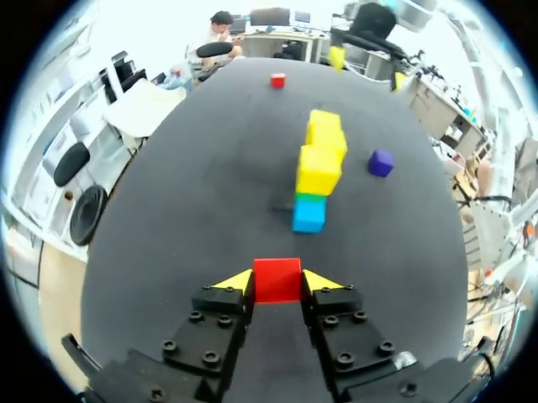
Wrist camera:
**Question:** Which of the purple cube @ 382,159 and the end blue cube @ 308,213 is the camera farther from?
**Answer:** The purple cube.

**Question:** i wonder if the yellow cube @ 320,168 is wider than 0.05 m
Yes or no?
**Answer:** No.

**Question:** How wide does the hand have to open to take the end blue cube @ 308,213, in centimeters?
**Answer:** About 3.3 cm.

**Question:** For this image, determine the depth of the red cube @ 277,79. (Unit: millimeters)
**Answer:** About 362 mm.

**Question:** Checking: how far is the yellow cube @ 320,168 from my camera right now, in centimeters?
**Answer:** About 13.5 cm.

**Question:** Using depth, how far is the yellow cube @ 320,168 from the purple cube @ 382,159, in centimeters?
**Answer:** About 16.5 cm.

